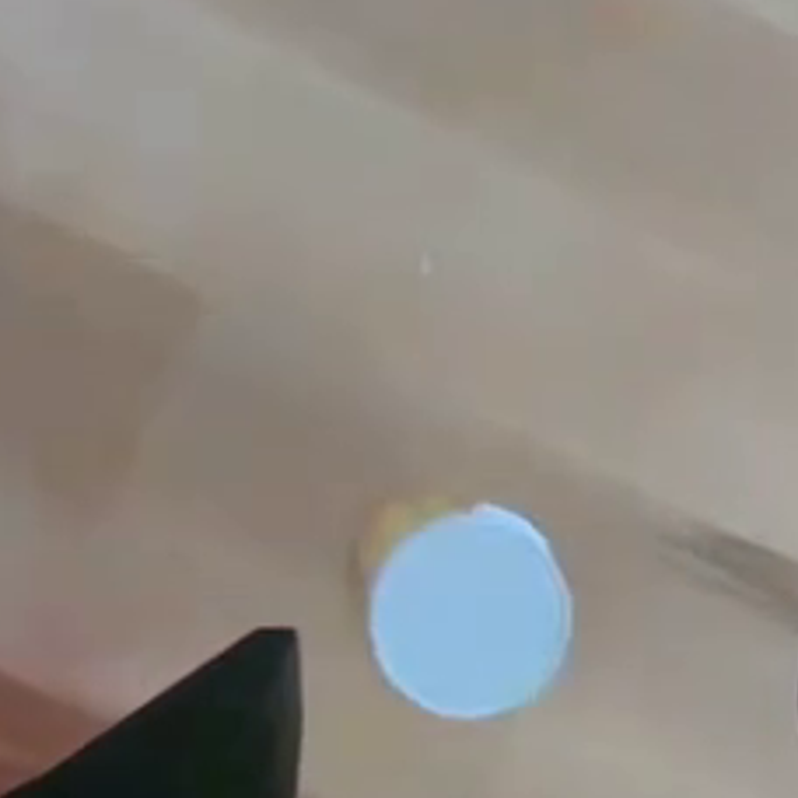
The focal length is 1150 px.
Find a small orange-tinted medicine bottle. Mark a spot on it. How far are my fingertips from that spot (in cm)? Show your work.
Where the fingertips would meet: pixel (583, 684), depth ≈ 10.9 cm
Small orange-tinted medicine bottle: pixel (474, 610), depth ≈ 14.5 cm
Ahead = object depth − fingertip depth = 14.5 − 10.9 = 3.6 cm
Right of the fingertips ≈ -1.0 cm
Down from the fingertips ≈ -0.3 cm
Distance = √(ahead² + right² + down²) = √(3.6² + (-1.0)² + (-0.3)²) = 3.7 cm
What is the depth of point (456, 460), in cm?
20.3
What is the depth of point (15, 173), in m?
0.19
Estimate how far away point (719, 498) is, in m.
0.21
